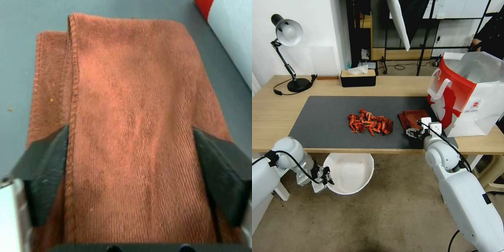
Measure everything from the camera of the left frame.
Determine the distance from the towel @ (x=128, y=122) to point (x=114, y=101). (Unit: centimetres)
roughly 1.8cm
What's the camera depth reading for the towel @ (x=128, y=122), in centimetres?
roughly 13.3cm
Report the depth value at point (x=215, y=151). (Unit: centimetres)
roughly 10.5cm
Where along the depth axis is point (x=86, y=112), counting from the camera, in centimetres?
roughly 12.7cm
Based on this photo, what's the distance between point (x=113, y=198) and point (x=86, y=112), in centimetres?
roughly 5.2cm
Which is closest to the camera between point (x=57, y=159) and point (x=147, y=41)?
point (x=57, y=159)
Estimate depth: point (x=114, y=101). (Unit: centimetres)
roughly 14.0cm
